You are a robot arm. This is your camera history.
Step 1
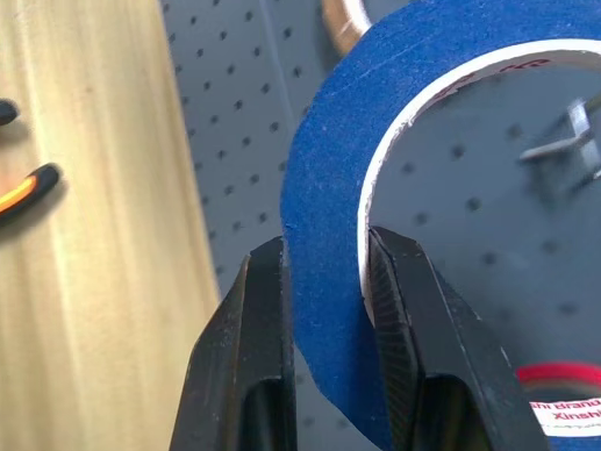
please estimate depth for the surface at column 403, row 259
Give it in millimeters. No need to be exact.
~88 millimetres
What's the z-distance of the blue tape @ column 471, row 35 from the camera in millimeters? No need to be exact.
~96 millimetres
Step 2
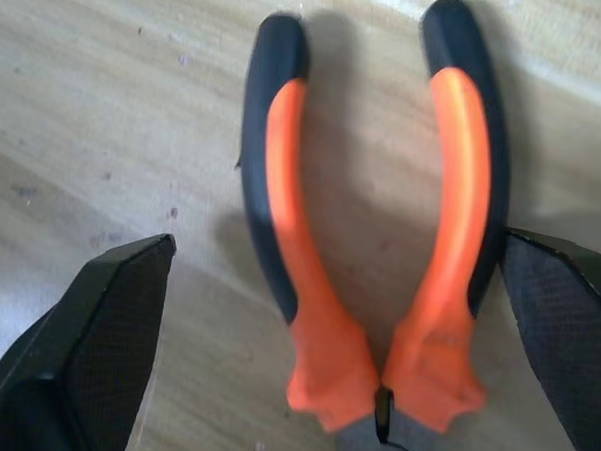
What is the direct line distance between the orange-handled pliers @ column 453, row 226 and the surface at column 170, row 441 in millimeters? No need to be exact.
~91 millimetres
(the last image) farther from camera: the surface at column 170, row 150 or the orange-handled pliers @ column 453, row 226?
The surface at column 170, row 150
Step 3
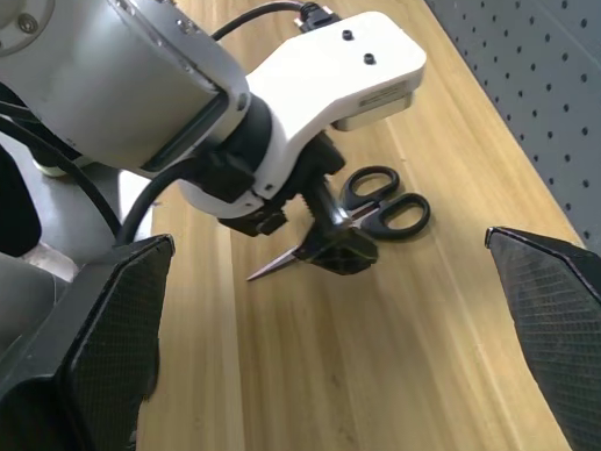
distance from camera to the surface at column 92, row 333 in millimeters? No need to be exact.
~66 millimetres
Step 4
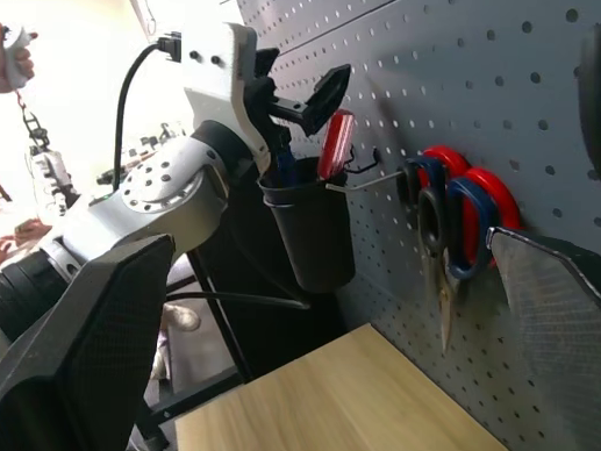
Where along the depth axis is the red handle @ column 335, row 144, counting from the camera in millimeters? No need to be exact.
~384 millimetres
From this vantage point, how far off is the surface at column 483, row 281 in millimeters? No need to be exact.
~331 millimetres
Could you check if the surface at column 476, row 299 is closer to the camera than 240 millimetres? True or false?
False
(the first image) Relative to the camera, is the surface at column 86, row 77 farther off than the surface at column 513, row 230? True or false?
True
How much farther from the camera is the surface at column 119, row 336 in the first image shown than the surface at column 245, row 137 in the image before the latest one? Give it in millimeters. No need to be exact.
66 millimetres
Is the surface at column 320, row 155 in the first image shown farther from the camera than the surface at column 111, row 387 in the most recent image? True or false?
True
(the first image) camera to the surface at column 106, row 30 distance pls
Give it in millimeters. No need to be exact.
~287 millimetres
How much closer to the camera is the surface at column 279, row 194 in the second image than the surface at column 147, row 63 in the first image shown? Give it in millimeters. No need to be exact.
201 millimetres
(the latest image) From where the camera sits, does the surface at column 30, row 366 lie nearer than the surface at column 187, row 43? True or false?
True
